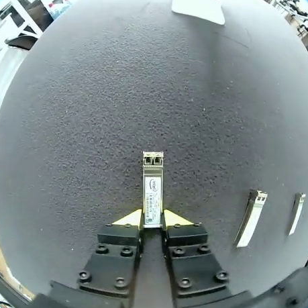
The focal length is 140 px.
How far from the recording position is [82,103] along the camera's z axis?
4.19 inches

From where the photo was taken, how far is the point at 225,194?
10.2 cm

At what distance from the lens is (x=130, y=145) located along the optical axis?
104 millimetres

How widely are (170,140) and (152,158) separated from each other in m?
0.019

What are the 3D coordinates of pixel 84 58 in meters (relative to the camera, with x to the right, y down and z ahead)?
(-0.072, -0.101, 0.111)

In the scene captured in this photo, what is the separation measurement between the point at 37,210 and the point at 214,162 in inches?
6.70

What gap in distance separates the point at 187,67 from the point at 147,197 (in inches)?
4.68

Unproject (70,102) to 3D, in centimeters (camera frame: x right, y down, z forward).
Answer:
(-7.5, -4.8, 10.6)

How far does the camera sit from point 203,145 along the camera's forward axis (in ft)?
0.344

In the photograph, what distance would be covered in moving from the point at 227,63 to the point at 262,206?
147mm

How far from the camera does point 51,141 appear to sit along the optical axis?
103 millimetres

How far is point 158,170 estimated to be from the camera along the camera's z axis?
100 millimetres

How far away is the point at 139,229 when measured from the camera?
0.243 feet

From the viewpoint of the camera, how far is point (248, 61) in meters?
0.115

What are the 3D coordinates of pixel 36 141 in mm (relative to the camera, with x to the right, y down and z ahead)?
(-115, -13, 102)

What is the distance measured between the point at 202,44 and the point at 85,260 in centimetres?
25.1

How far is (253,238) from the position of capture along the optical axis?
9.8 centimetres

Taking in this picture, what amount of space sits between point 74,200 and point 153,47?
0.527 feet
